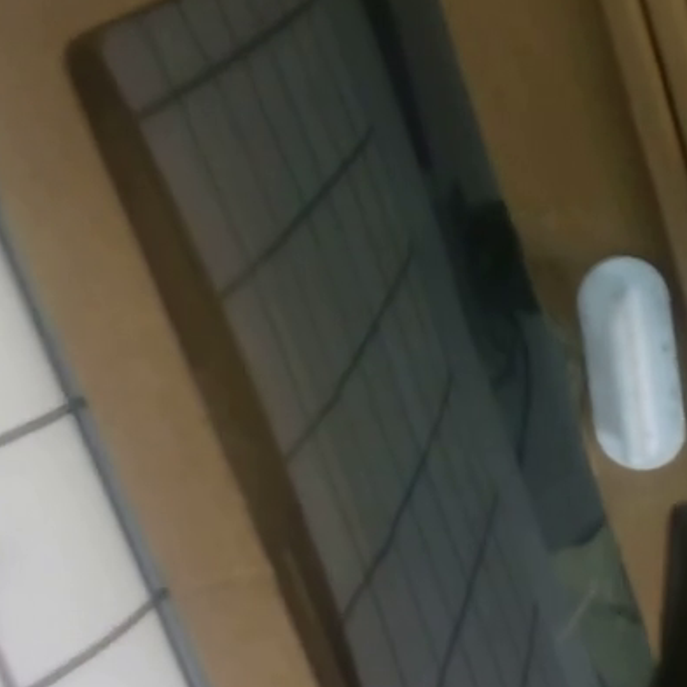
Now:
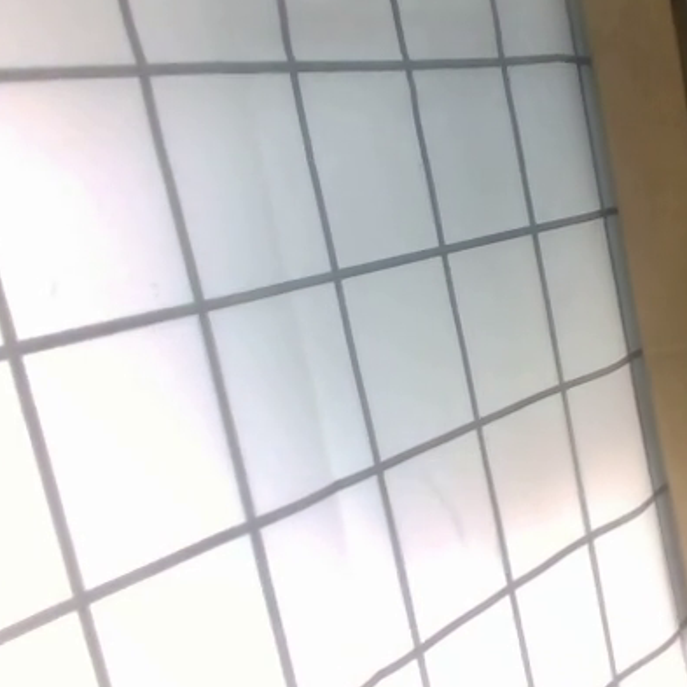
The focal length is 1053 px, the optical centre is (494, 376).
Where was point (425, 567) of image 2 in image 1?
out of view
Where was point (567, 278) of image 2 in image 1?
[20, 521]
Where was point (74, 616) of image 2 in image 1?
out of view
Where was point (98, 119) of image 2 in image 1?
out of view
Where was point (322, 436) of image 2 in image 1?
out of view
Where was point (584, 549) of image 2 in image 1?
out of view
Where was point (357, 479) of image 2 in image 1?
out of view
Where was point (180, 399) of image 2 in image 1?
out of view
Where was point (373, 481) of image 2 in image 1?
out of view
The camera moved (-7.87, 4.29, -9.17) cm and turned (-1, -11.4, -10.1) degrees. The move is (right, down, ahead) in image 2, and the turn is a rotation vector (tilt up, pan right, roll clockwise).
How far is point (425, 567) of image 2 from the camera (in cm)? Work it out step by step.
Match in image 1: out of view, so can't triangulate
Depth ≈ 27.2 cm
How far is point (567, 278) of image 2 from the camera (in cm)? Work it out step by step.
Match in image 1: (20, 521)
Lens distortion: small
With the camera's turn undone = (20, 521) rotated by (1, 11.4, 10.1) degrees = (239, 432)
Parallax in x = 239 - 567 = -328 px
Pixels from centre = 239 - 494 = -255 px
Depth = (focal length · move right - pixels from centre · move ahead) / parallax = (1053 · (-7.87) - (-255) · (-9.17)) / (-328) = (-8287.11 - 2338.35) / (-328) = -10625.46 / (-328) = 32.4 cm
